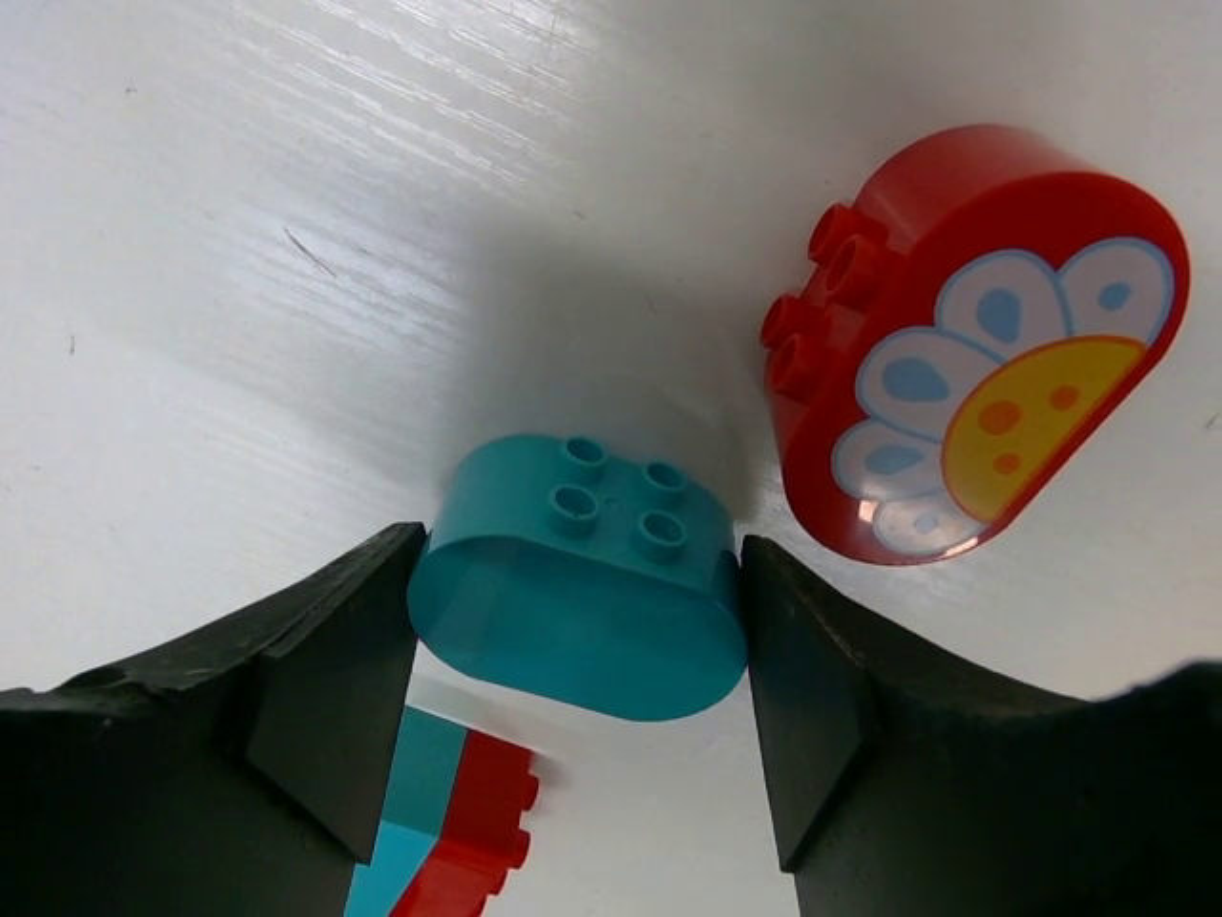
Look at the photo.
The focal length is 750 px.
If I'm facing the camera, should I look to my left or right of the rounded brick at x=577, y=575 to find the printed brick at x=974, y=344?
left
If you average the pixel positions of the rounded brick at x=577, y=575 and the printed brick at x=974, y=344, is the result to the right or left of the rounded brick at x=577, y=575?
right
